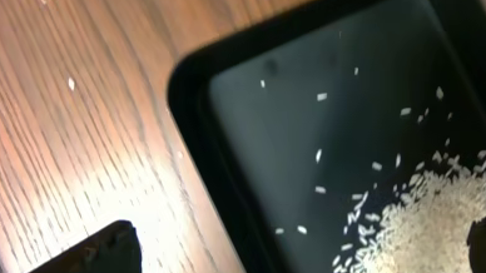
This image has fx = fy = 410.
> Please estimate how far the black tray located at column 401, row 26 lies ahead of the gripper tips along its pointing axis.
Roughly 19.0 centimetres.
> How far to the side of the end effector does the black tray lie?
Right 6.5 centimetres.
